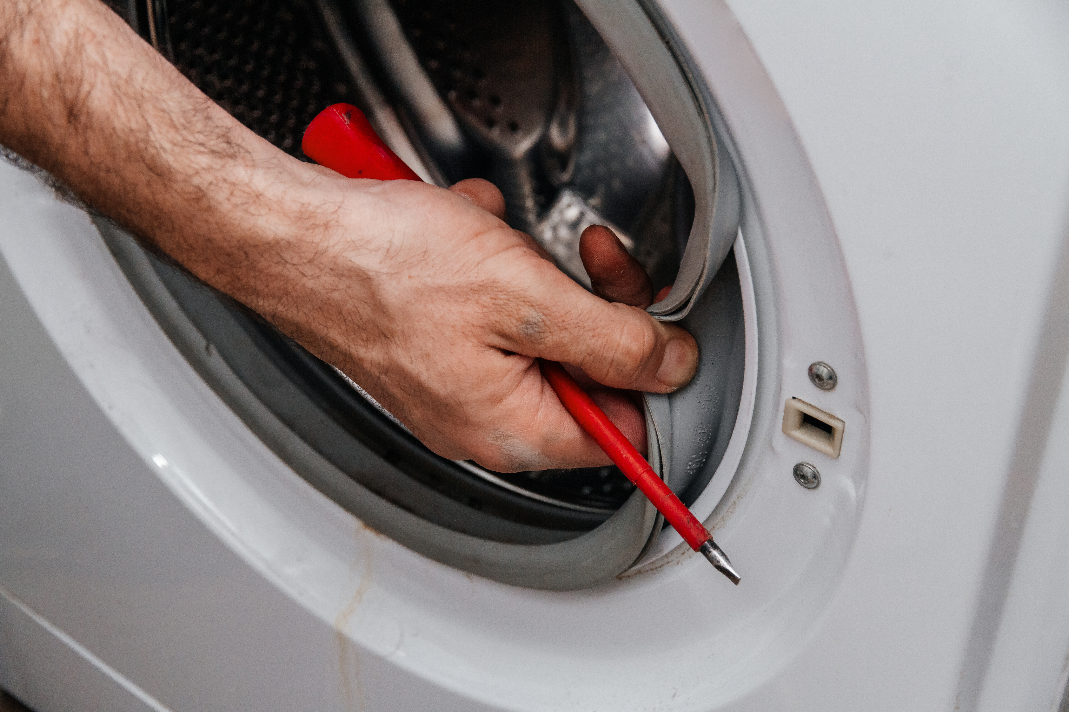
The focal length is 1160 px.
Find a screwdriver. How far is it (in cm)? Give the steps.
Location: (382, 163)
Opposite edges: (322, 112), (737, 582)
Size in pixels = sqrt((737 - 322)**2 + (582 - 112)**2) = 627 px
Actual size ~ 19.5 cm
Depth = focal length * actual size / size in pixels = 1160 * 19.5 / 627 = 36.1 cm
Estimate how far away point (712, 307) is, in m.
0.339
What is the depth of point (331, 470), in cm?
44.0
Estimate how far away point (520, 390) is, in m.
0.353
